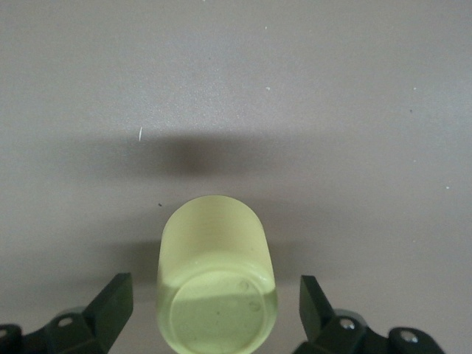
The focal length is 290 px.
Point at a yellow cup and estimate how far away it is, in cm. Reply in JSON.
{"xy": [218, 285], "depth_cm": 12.4}
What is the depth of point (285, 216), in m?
0.213
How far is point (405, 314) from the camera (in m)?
0.236
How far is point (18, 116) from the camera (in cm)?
18.4
